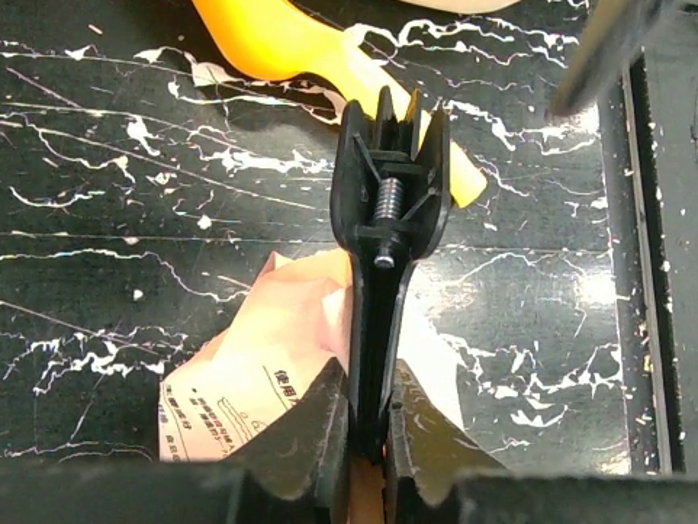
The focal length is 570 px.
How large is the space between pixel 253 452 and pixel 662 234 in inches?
14.92

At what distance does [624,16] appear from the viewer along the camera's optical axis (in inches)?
3.58

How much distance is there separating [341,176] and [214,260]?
0.19m

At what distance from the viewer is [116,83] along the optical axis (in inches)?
11.64

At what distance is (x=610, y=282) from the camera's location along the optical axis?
363 millimetres

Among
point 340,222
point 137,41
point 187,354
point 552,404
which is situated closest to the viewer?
point 340,222

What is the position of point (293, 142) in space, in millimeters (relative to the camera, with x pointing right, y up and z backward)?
(-30, 65, -317)

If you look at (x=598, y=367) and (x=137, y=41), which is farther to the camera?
(x=598, y=367)

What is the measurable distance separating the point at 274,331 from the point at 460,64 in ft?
0.84

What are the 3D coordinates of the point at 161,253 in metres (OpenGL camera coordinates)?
(-0.093, 0.004, -0.287)

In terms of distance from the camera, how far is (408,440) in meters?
0.09

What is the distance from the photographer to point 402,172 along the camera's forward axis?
12.7 cm

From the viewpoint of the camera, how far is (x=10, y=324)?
10.35 inches

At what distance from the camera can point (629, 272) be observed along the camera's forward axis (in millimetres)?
373

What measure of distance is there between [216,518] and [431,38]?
14.11 inches

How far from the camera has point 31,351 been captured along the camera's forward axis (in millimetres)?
263

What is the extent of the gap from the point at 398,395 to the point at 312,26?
21.4 cm

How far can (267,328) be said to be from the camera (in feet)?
0.55

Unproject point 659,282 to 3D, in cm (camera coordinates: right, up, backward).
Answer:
(21.3, -1.4, -37.7)

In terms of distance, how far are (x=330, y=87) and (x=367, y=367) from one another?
243 millimetres

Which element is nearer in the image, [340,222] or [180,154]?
[340,222]

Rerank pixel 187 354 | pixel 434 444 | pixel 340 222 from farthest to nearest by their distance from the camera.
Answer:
pixel 187 354 > pixel 340 222 > pixel 434 444

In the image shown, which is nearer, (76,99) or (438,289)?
(76,99)
